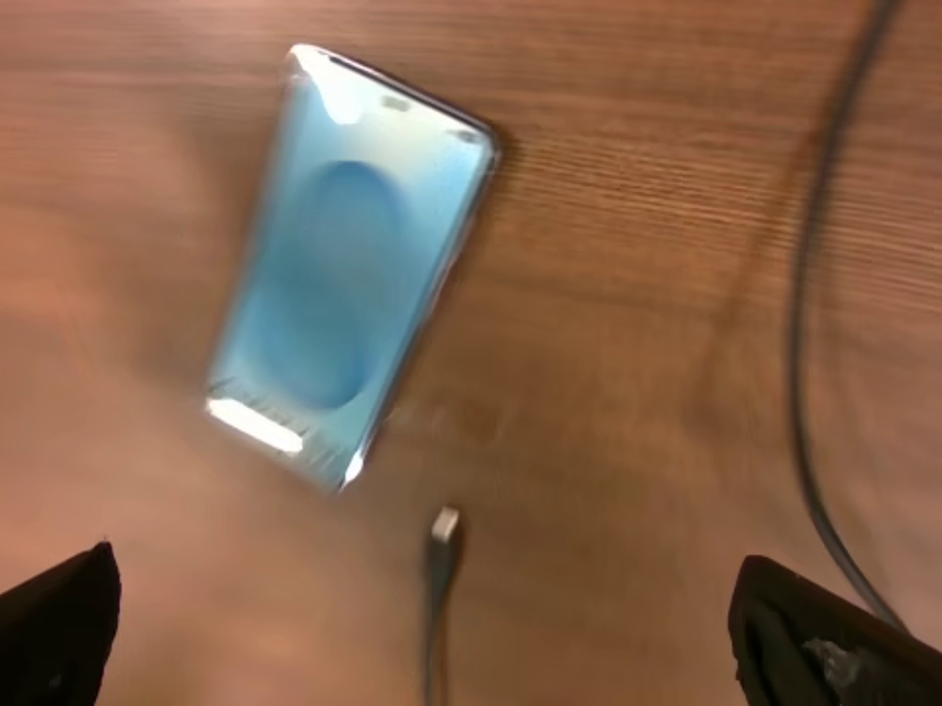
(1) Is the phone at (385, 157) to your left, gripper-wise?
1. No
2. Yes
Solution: 2
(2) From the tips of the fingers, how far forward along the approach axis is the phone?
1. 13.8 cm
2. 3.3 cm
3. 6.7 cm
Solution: 1
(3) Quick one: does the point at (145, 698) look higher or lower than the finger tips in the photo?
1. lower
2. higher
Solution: 1
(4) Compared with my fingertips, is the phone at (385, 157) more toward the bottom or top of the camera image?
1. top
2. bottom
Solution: 1
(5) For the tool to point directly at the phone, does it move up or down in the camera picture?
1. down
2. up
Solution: 2
